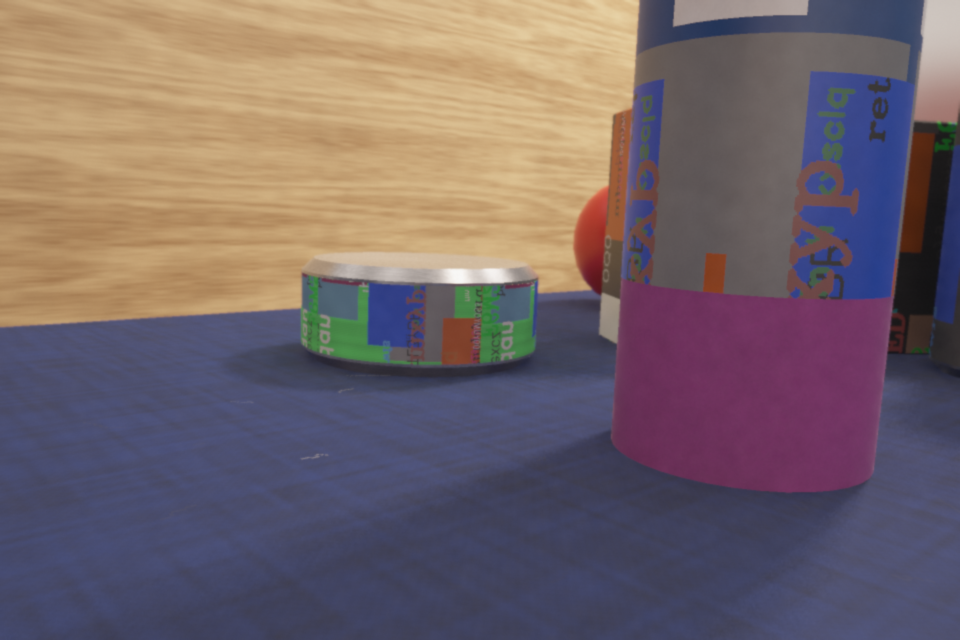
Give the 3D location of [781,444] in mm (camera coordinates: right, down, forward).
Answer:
(61, 25, 165)

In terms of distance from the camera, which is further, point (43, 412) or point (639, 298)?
point (43, 412)

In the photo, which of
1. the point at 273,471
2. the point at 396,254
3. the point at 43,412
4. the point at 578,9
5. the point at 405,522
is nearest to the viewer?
the point at 405,522

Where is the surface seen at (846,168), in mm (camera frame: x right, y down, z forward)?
(71, -29, 157)

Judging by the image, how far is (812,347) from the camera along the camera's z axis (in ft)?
0.532

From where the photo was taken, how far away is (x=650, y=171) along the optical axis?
6.89 inches

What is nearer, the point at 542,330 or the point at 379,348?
the point at 379,348

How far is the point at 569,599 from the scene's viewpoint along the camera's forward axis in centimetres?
11.7

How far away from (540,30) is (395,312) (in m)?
0.774

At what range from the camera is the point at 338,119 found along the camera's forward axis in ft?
2.562

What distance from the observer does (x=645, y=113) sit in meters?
0.177

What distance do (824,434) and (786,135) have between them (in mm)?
61

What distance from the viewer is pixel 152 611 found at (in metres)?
0.109

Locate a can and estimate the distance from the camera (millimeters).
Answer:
(418, 313), 253 millimeters

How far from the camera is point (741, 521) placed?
5.88 inches

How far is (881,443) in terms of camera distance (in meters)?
0.205

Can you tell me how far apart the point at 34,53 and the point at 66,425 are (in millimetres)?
522
